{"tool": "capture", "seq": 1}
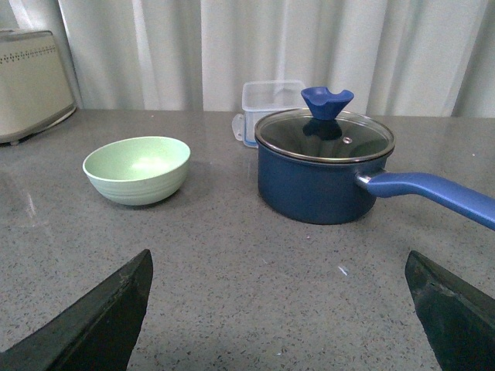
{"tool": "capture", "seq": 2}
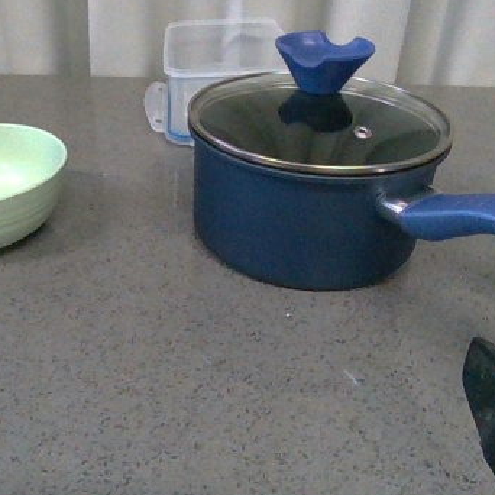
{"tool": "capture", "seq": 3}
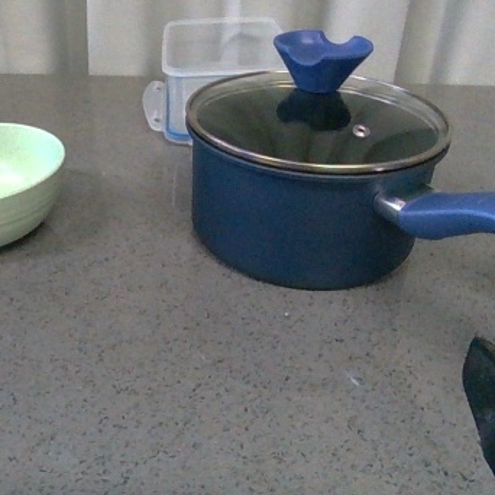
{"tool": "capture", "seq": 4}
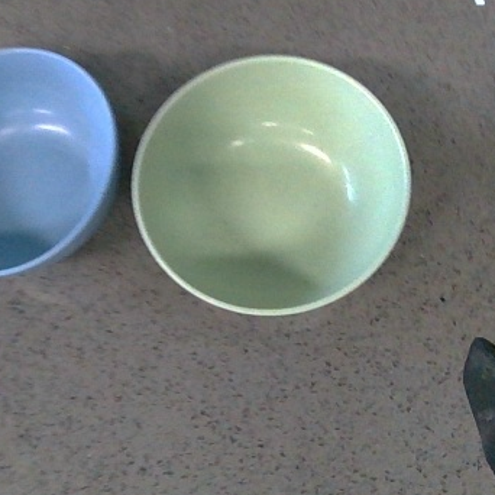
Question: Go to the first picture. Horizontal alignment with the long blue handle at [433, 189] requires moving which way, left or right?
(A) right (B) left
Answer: A

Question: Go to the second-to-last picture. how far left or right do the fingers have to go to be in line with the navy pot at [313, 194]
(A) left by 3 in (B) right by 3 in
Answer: B

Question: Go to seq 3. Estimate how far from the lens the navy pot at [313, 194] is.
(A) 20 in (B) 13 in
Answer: B

